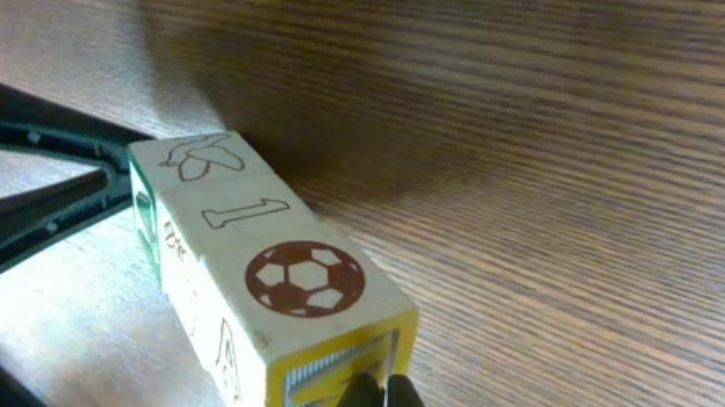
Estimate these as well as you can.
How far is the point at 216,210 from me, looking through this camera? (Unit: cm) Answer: 11.9 centimetres
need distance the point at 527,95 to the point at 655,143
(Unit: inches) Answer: 1.0 inches
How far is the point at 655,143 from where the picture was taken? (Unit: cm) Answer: 9.6 centimetres
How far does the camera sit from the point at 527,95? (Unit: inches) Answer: 4.2 inches
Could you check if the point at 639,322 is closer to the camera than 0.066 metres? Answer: nope
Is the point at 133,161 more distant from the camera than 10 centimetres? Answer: yep
